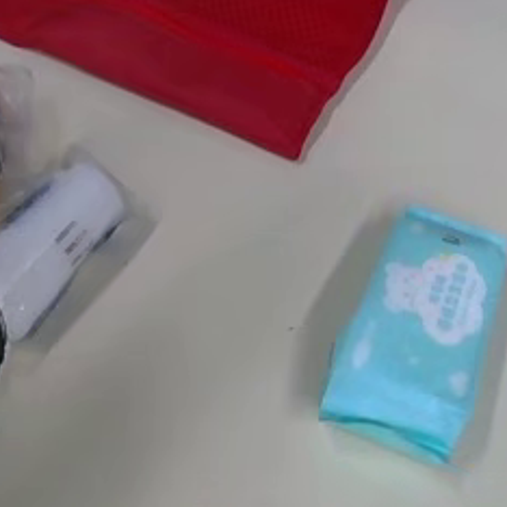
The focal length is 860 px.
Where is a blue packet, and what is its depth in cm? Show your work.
Location: (410, 354)
Edge pixels: (358, 312), (484, 354)
Size in the image = √((484 - 358)² + (354 - 312)²) = 133 px
Physical size ≈ 4.4 cm
Distance from the camera = focal length · physical size / size in the image = 860 · 4.4 / 133 = 28.5 cm
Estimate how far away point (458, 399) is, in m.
0.261
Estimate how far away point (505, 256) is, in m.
0.317
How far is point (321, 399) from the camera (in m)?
0.269
